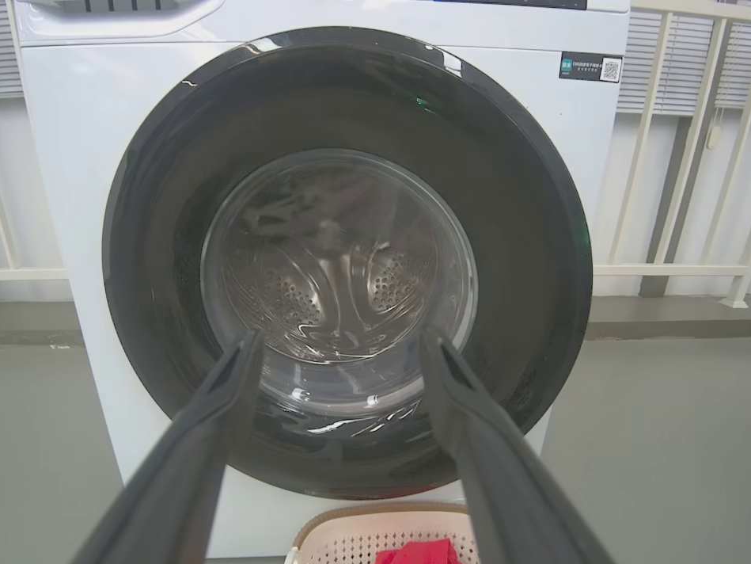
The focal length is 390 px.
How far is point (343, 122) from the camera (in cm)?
36.2
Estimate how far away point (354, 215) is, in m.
0.429
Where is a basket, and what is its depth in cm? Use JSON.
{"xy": [342, 539], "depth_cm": 52.0}
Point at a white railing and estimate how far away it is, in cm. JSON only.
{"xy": [725, 270], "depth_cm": 131.8}
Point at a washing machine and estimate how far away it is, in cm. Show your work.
Position in the image: (324, 157)
Edges: (69, 278), (591, 278)
Apparent size = 591 - 69 = 522 px
Actual size ≈ 54.1 cm
Depth = focal length · actual size / apparent size = 390 · 54.1 / 522 = 40.4 cm
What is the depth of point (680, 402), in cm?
93.4
